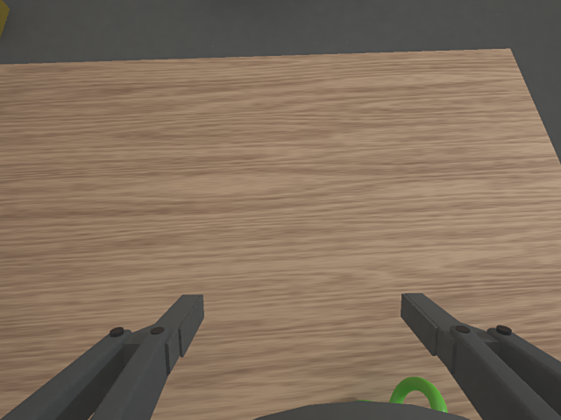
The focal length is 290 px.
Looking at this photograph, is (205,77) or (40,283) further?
(205,77)

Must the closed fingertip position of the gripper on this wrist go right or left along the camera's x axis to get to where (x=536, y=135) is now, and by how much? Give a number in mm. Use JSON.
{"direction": "right", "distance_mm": 325}

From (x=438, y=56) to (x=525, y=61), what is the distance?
177.9 centimetres

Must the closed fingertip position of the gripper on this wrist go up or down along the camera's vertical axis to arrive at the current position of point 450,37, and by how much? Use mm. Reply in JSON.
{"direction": "up", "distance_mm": 1050}

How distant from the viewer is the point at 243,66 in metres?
0.40

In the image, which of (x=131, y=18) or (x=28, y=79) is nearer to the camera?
(x=28, y=79)

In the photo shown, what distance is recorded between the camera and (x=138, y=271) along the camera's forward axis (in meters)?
0.31

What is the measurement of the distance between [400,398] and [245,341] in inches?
5.73

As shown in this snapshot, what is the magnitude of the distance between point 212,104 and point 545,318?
452mm

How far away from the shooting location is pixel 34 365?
0.901ft

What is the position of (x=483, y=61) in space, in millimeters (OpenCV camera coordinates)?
(293, -215, 418)

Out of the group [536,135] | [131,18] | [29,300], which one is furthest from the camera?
[131,18]

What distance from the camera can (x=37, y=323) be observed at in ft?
0.94

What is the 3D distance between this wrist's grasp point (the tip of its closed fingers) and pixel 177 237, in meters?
0.21

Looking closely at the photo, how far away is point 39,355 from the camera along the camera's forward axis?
278mm

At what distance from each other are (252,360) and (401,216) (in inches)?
8.82

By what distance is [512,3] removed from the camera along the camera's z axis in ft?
5.84

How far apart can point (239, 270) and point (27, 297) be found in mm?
216

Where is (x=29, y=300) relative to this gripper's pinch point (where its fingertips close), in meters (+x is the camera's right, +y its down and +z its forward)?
(-0.266, 0.044, 0.147)

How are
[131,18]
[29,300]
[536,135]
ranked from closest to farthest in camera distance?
[29,300] → [536,135] → [131,18]

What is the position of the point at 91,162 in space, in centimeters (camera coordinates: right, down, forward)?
(-22.6, -5.7, 34.6)

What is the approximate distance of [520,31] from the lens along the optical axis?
170.6cm

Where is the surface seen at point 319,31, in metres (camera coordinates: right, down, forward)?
(0.224, -1.028, 1.658)

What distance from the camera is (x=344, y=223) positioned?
13.01 inches

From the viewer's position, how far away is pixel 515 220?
0.34 metres

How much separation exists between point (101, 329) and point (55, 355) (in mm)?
45
